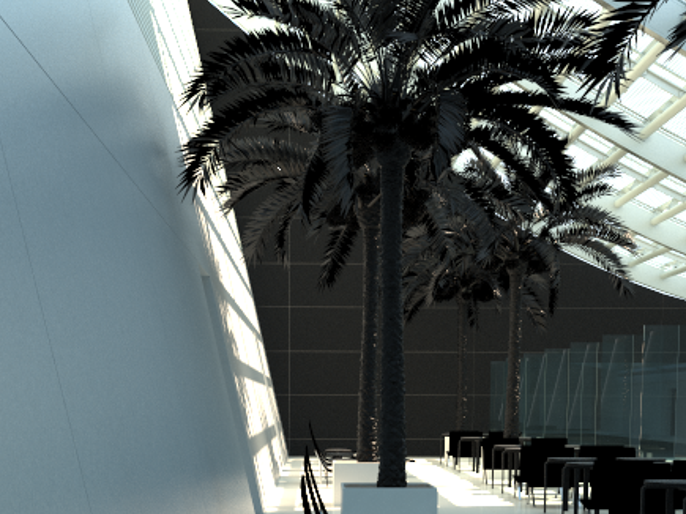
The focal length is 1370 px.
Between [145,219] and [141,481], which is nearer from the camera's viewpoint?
[141,481]

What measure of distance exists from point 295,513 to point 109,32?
8.77m

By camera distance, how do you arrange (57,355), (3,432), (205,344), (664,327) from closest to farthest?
(3,432) < (57,355) < (205,344) < (664,327)

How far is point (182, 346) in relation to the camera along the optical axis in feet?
38.8

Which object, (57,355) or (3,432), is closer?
(3,432)

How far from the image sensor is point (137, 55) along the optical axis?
14887 mm

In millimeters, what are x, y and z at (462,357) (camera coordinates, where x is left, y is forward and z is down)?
(-3142, 36493, 2583)

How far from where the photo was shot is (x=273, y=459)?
2687cm

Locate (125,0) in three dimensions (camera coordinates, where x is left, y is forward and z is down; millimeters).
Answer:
(2215, 14948, -2520)

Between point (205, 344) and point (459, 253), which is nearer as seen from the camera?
point (205, 344)

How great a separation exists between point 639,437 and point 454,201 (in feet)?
18.7

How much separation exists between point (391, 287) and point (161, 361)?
5.58m

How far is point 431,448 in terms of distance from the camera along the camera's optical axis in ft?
129

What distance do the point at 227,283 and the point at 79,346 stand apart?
18072 millimetres

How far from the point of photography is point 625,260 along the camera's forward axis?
39477mm

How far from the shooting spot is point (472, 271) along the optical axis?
128 feet

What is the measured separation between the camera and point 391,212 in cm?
1513

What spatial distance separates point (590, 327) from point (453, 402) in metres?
4.41

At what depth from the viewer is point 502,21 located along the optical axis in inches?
545

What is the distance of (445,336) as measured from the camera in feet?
130

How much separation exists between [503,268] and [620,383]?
256 inches

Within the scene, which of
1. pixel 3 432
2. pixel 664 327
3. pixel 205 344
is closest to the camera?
pixel 3 432

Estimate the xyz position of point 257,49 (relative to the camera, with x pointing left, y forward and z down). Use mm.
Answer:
(882, 15068, -2065)
